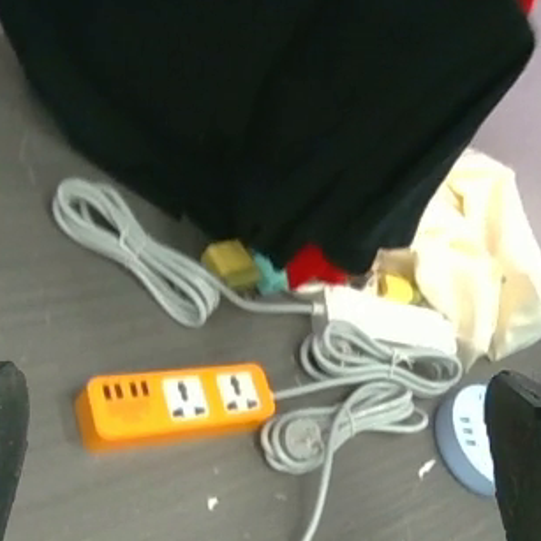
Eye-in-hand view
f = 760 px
> What length does the orange socket strip at <154, 407> have in mm? No need to be exact.
163mm
> Find the true width of the orange socket strip at <154, 407>. Give it in mm. No need to be exact.
54mm
> How far off is the orange socket strip at <154, 407> from whoever took this picture in mm? No need to be exact.
584mm
